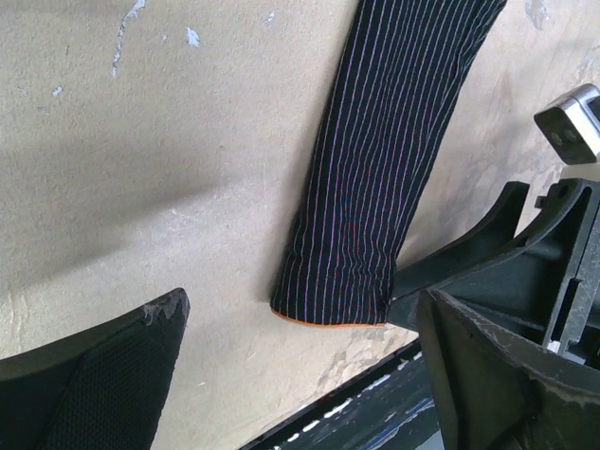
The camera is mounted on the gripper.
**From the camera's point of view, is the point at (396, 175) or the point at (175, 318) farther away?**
The point at (396, 175).

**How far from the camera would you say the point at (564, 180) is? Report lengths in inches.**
7.9 inches.

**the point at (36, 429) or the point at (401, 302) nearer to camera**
The point at (36, 429).

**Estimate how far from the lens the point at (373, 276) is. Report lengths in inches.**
9.2 inches.

